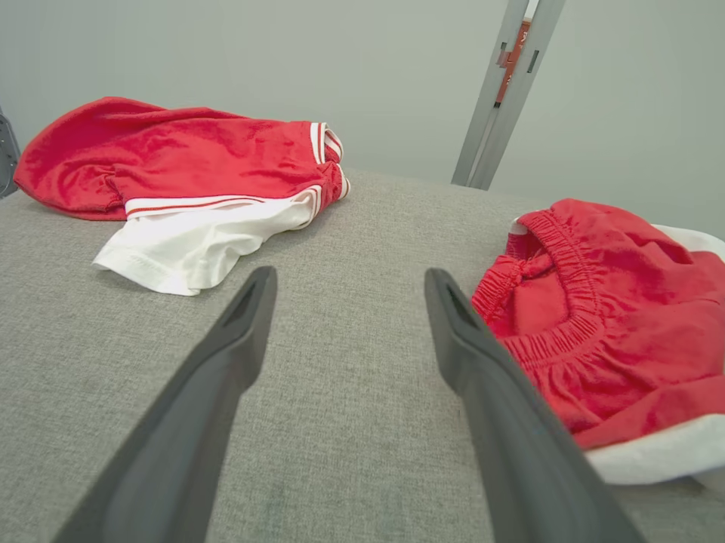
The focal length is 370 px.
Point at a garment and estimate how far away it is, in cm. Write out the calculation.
Location: (216, 179)
Opposite edges: (14, 178), (314, 216)
Size in the image = sqrt((314 - 14)^2 + (216 - 178)^2) = 302 px
Physical size: about 24.5 cm
Distance from the camera = focal length * physical size / size in the image = 370 * 24.5 / 302 = 30.0 cm
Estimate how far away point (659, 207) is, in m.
0.72
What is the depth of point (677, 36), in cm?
55.5
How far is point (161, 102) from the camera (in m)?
0.72
